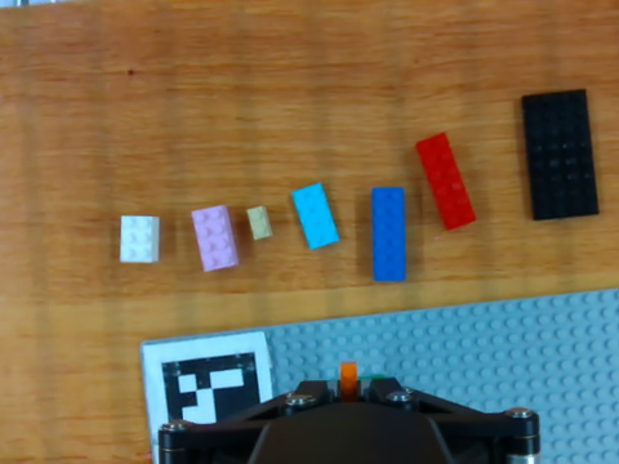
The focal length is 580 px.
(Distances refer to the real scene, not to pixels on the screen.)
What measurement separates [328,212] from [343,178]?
2.0 centimetres

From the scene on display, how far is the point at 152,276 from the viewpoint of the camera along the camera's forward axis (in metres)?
0.323

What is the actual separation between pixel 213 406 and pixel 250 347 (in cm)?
3.7

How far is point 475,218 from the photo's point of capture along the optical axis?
290 millimetres

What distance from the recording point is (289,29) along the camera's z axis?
1.031 ft

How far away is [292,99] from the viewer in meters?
0.314

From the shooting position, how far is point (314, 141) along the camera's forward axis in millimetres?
312

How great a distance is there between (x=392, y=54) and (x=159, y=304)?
18.3 cm

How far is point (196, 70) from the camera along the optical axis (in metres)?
0.321

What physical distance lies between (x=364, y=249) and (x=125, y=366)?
0.144 metres

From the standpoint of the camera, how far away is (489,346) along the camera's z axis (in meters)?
0.296

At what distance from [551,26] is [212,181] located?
19.5 cm

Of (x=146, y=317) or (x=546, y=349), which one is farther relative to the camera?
(x=146, y=317)

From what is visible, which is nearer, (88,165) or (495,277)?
(495,277)

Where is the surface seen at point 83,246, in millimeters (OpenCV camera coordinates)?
(-123, 8, 328)

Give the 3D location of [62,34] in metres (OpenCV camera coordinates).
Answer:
(-0.134, -0.108, 0.332)

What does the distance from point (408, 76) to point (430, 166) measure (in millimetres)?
51

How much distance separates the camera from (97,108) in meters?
0.328

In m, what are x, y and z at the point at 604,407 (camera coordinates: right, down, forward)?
(0.150, 0.090, 0.286)

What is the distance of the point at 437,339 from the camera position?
299mm

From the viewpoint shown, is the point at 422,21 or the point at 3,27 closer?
the point at 422,21
